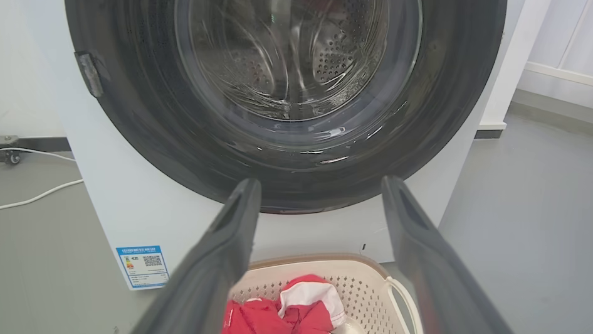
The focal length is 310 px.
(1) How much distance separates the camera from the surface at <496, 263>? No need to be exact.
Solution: around 0.70m
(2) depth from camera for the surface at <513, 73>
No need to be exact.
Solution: around 1.12m
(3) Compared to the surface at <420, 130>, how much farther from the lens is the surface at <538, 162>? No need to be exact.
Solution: around 0.65m
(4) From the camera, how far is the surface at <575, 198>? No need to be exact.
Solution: around 0.90m
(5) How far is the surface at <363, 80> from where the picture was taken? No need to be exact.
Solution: around 0.47m
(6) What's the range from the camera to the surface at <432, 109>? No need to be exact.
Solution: around 0.41m
